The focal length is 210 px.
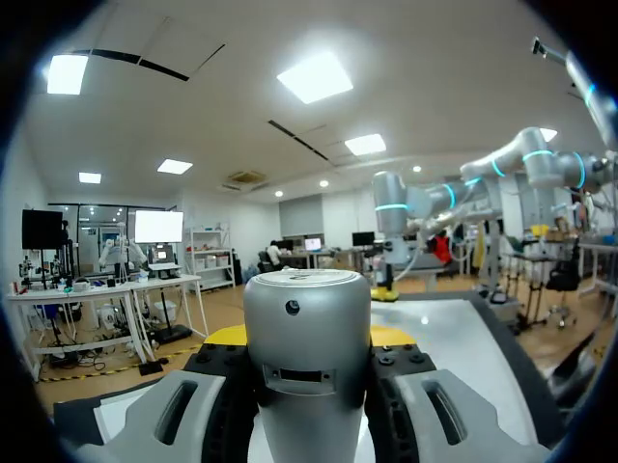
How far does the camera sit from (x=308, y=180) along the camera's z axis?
4.78 m

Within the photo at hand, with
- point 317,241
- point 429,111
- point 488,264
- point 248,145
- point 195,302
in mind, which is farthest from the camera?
point 317,241

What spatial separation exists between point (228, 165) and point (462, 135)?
4.32 metres

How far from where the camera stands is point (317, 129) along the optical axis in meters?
2.70

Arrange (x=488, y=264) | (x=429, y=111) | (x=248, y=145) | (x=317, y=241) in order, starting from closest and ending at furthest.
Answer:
(x=488, y=264) → (x=429, y=111) → (x=248, y=145) → (x=317, y=241)

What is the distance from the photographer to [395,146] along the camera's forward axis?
10.549ft

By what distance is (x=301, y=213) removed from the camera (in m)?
5.73

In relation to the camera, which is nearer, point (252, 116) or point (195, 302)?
point (252, 116)

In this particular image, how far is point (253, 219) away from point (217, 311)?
3.36 meters

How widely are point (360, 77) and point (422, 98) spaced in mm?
886

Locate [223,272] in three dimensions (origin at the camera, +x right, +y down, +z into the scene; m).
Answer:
(-2.356, 0.895, 4.940)

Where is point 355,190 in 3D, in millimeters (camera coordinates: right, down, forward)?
(1111, -1266, 5241)

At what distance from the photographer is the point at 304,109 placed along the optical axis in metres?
2.19

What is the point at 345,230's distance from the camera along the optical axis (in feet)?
17.54

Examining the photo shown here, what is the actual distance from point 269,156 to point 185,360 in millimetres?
3370

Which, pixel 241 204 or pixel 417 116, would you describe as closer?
pixel 417 116

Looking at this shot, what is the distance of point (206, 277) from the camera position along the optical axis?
4487 millimetres

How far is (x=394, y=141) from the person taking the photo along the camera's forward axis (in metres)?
3.05

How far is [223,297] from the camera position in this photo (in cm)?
375.1

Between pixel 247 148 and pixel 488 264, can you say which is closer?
pixel 488 264

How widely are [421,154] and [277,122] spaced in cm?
282.2

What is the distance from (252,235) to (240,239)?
1.305 ft

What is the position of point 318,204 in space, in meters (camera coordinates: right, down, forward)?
(0.120, -0.940, 5.560)
